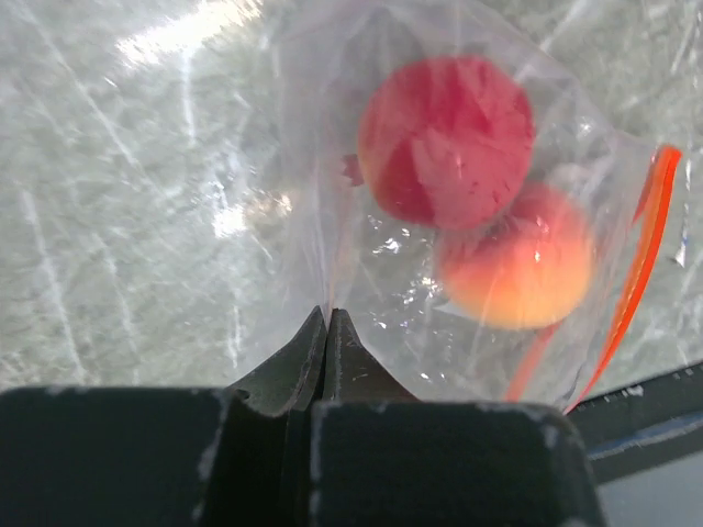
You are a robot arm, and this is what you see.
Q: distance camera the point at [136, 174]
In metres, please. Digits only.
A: 0.233
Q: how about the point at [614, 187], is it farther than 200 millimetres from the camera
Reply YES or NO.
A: YES
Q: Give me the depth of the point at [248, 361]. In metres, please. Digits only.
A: 0.303
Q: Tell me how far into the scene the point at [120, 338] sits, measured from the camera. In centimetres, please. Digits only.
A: 28.1
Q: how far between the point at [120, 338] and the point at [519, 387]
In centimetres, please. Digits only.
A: 29.2
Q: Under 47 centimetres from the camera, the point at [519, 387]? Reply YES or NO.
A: YES
